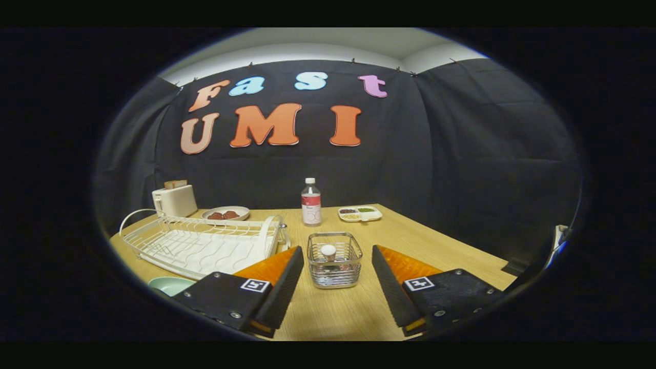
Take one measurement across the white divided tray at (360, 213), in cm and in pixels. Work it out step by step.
Actual span ≈ 16.4 cm
Edges: (338, 213), (382, 213)
Span in the image = 382 − 338 = 44 px
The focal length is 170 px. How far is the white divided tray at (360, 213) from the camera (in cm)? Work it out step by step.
Distance from the camera = focal length × actual span / span in the image = 170 × 16.4 / 44 = 63.4 cm
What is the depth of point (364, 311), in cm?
16.7
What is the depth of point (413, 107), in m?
0.794
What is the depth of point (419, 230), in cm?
45.0
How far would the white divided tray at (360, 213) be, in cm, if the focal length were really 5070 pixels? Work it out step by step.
Distance from the camera = focal length × actual span / span in the image = 5070 × 16.4 / 44 = 1889.7 cm
